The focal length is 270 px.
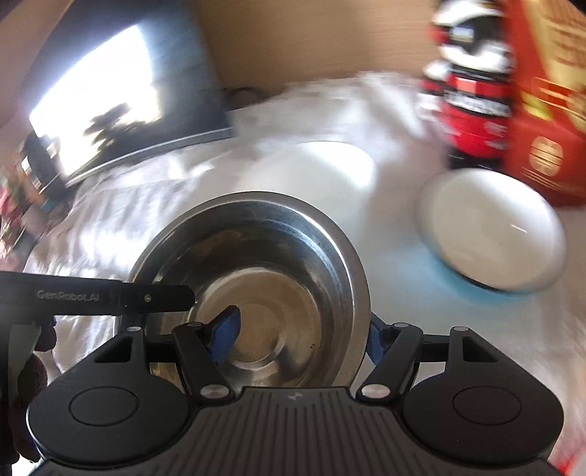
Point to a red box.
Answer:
(542,110)

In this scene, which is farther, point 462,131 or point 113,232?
point 113,232

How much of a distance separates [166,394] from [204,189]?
366 millimetres

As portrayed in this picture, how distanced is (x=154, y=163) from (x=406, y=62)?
0.474m

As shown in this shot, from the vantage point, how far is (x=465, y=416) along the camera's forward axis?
42 mm

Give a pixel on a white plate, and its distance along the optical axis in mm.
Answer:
[330, 165], 319 mm

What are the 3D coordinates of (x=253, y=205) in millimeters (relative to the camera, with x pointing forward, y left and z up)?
(145, 22, 22)

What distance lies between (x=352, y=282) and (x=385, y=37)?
15.28 inches

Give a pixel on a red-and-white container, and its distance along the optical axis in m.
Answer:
[472,92], 0.215 m

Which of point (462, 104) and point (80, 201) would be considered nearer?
point (462, 104)

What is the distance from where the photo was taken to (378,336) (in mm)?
95

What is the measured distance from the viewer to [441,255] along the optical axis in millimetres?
185

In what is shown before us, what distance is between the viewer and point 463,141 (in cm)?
27.1

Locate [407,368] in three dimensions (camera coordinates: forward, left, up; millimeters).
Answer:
(63, -30, -33)

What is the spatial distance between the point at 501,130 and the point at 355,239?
225 millimetres

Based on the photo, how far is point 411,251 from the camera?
0.273 meters

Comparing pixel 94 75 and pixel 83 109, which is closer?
pixel 94 75

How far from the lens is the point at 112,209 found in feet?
1.557

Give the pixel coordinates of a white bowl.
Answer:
(490, 231)

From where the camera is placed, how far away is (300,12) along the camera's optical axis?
30.7 cm

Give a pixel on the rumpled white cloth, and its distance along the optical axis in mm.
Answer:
[121,205], 466 mm

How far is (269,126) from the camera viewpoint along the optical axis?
41.0cm
